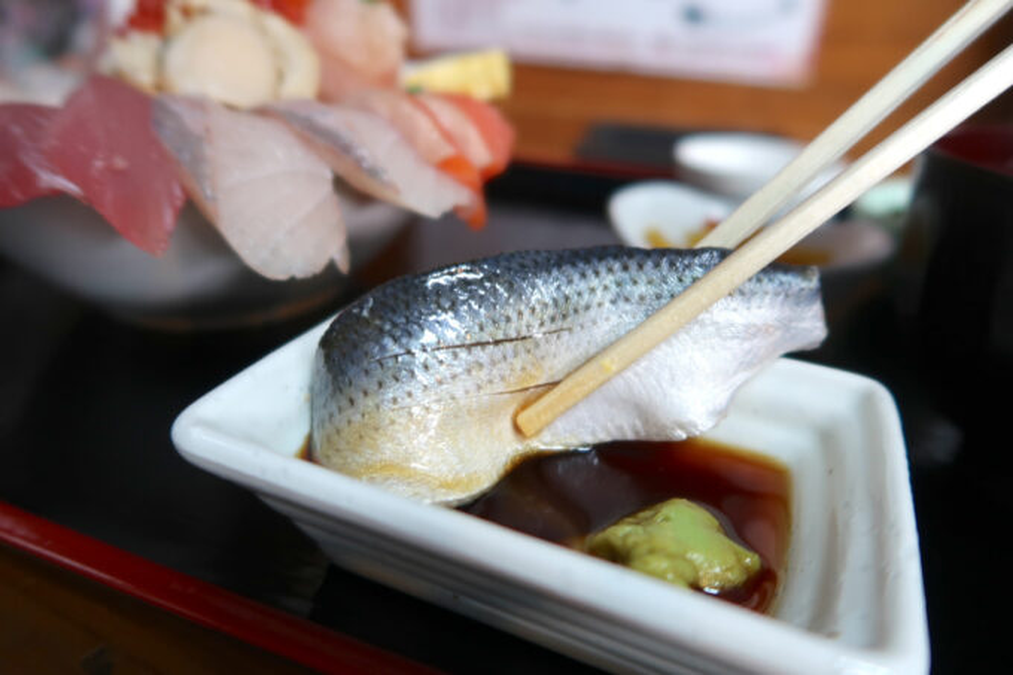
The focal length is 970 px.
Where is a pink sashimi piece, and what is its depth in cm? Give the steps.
Location: (373, 157)
Edges: (277, 103), (468, 203)
Span in pixels = √((468 - 277)² + (203 - 103)²) = 216 px
Actual span ≈ 4.3 cm
Depth = focal length × actual span / span in pixels = 970 × 4.3 / 216 = 19.3 cm
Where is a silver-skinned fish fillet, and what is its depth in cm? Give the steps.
Location: (522, 341)
Edges: (312, 409), (821, 306)
Span in pixels = √((821 - 312)² + (409 - 306)²) = 519 px
Actual span ≈ 8.2 cm
Depth = focal length × actual span / span in pixels = 970 × 8.2 / 519 = 15.3 cm
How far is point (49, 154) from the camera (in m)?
0.170
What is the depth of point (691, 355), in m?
0.155
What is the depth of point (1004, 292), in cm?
18.3
